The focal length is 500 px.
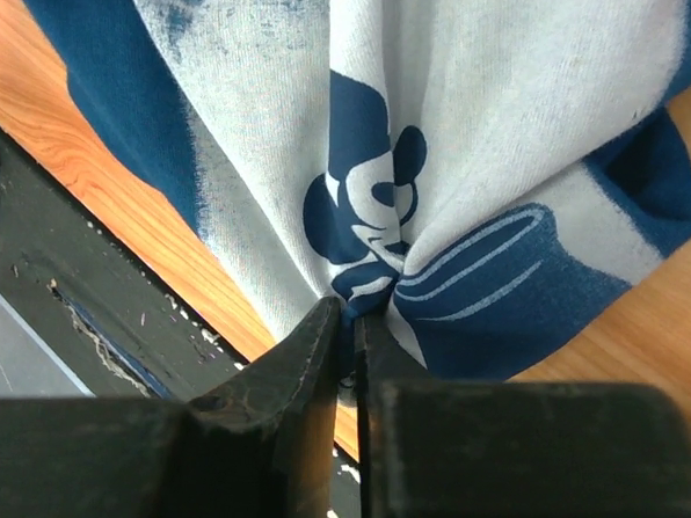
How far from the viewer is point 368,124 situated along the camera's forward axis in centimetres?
10.8

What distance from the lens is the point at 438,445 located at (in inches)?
1.27

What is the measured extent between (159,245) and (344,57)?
176 millimetres

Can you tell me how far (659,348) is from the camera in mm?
138

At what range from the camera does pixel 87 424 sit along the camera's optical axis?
0.034m

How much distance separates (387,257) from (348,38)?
0.167 feet

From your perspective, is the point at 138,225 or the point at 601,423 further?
the point at 138,225

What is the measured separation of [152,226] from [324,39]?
164mm

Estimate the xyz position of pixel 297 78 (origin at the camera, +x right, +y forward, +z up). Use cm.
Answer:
(-1.1, 11.9, 4.3)

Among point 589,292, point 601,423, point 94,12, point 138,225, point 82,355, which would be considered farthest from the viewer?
point 82,355

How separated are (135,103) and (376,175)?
0.230ft

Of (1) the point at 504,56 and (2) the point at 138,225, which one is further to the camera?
(2) the point at 138,225

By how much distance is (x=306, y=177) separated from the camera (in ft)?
0.427

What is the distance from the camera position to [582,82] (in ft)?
0.292

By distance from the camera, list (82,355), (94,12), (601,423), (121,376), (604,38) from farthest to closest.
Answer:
(82,355) → (121,376) → (94,12) → (604,38) → (601,423)

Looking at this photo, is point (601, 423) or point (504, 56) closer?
point (601, 423)

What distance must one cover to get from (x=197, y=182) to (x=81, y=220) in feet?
0.583

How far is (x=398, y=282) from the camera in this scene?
12.2 cm

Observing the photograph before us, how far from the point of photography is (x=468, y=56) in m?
0.104

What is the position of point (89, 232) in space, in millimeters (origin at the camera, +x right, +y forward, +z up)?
(-141, 280, 15)

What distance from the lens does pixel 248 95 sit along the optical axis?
121 millimetres

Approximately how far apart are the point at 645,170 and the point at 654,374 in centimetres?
6.9

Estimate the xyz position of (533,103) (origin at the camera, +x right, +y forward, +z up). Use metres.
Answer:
(0.037, 0.094, 0.030)
